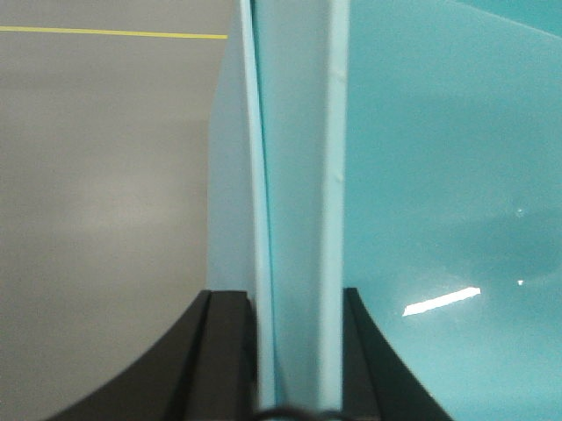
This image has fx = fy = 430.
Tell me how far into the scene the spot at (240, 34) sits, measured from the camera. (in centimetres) 14.1 cm.
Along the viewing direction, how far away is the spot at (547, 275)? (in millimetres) 228 mm.
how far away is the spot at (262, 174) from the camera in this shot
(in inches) 4.7 in.
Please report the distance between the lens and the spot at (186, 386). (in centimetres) 7.3 cm.
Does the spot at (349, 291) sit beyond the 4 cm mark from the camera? Yep.
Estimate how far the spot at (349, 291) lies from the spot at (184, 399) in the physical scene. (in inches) 1.7 in.
